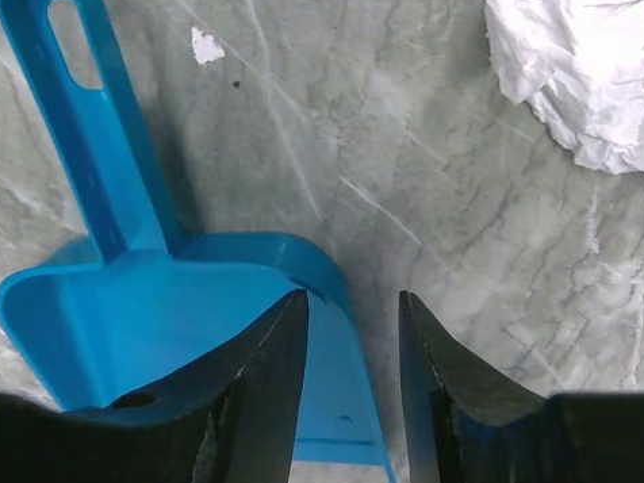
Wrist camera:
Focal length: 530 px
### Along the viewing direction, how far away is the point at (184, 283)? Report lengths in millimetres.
Approximately 181 millimetres.

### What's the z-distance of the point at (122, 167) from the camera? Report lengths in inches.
Approximately 5.9 inches.

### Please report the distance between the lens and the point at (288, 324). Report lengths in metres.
Approximately 0.123 metres.

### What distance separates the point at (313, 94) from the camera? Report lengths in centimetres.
Approximately 14.1 centimetres.

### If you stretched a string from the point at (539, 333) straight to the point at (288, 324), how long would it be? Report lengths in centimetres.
Approximately 8.8 centimetres.

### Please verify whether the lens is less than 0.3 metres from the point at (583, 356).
Yes.

